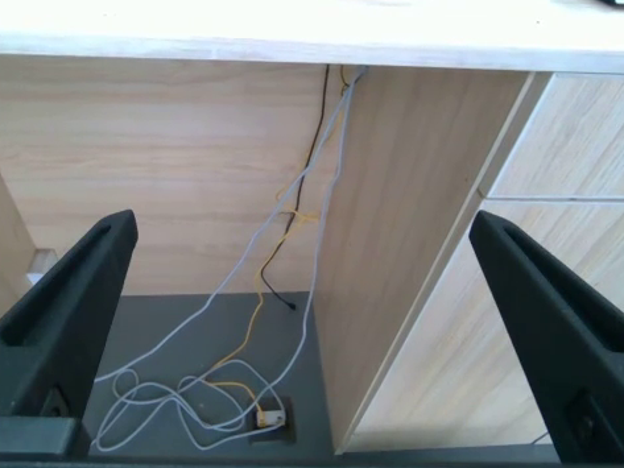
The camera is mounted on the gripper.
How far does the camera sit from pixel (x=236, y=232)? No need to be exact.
Depth: 1.15 metres.
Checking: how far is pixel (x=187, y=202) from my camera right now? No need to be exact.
Looks like 1.06 metres.
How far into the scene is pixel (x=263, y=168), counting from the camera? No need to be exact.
Pixel (x=263, y=168) sits about 1.01 metres away.
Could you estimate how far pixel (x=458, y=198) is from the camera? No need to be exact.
Approximately 0.49 metres.
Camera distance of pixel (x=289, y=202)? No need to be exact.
1.09 metres.
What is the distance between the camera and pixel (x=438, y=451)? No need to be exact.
That's 1.01 metres.
